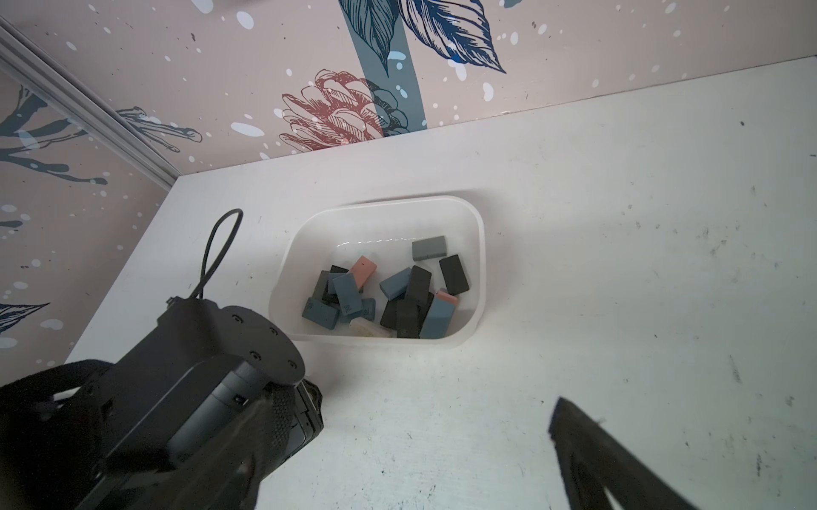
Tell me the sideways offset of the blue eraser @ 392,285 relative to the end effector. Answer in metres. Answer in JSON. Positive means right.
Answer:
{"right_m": -0.022}
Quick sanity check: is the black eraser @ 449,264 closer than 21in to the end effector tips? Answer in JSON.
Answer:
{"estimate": true}
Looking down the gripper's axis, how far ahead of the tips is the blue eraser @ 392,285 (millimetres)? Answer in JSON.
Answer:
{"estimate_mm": 236}
